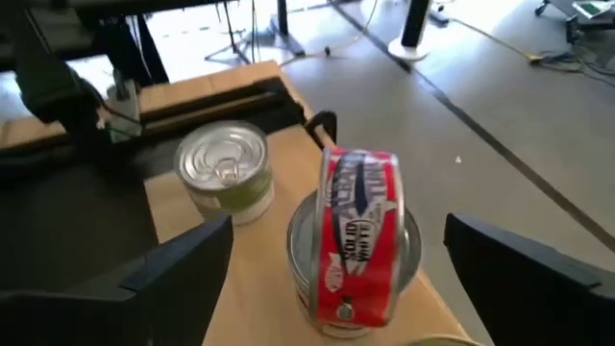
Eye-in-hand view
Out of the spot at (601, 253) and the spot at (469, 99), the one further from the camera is the spot at (469, 99).
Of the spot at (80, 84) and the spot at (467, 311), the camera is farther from the spot at (467, 311).
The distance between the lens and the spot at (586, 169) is 167 cm.
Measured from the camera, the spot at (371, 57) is 249 cm away.
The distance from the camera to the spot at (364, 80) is 229 cm.
